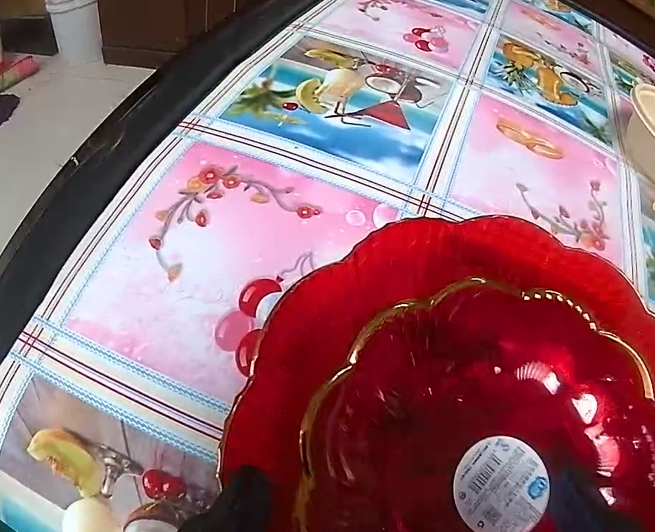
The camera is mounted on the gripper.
### how far is the point at (102, 442) from the point at (553, 467) in real life
Reply in plain English.
Approximately 0.187m.

### The point at (501, 454) to the point at (315, 33), how far? Reply in plain English.
They're about 0.331m apart.

### How far is the point at (553, 467) from me, looking through this camera? Reply in plain English.
Roughly 0.153m from the viewpoint.

### How far off is the point at (315, 33) from whoever took this picture? Reply in plain English.
Maybe 0.330m.

